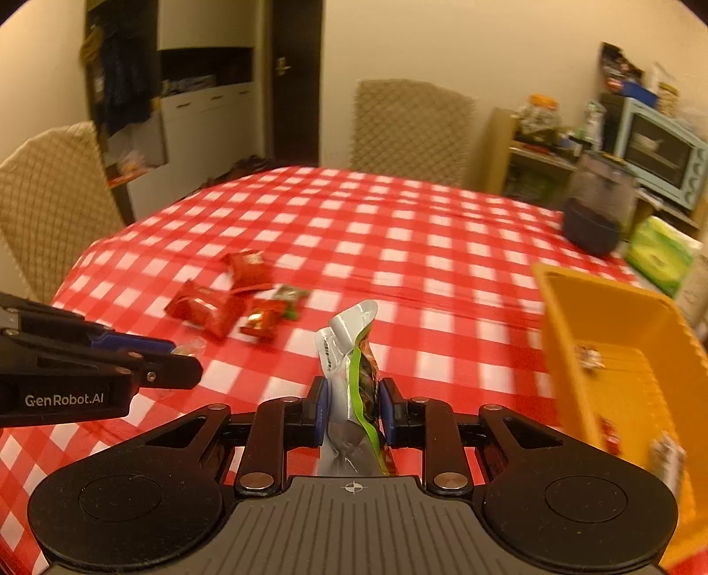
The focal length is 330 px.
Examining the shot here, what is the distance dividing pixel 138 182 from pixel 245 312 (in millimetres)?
2055

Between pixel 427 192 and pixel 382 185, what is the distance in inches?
3.26

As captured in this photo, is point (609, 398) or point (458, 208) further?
point (458, 208)

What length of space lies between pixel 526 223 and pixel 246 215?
0.459 m

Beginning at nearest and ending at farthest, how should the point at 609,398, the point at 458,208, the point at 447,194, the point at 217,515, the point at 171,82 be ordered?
1. the point at 217,515
2. the point at 609,398
3. the point at 458,208
4. the point at 447,194
5. the point at 171,82

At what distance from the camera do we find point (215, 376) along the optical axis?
244 millimetres

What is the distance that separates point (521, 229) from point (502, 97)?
955 mm

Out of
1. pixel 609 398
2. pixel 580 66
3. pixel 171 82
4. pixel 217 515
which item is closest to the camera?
pixel 217 515

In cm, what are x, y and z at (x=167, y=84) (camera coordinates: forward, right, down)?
(172.7, -136.3, -162.1)

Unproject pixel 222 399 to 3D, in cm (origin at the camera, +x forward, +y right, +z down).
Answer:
(22.8, -9.8, 7.0)

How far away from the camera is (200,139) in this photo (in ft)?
6.955

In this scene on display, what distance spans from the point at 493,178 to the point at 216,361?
3.585 ft

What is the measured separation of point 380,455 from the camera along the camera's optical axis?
110mm

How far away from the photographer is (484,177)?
1.153 m

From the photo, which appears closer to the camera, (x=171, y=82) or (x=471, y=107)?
(x=471, y=107)

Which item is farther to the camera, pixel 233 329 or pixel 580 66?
pixel 580 66

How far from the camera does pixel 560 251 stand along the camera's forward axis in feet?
1.430

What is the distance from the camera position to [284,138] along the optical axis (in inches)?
116.10

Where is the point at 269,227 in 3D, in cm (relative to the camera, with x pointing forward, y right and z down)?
(43.5, -11.4, -10.7)

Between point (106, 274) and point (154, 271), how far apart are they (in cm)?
8.1

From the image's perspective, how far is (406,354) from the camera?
0.891ft

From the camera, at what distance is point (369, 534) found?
44mm

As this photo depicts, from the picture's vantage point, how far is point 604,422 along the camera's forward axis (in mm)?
196
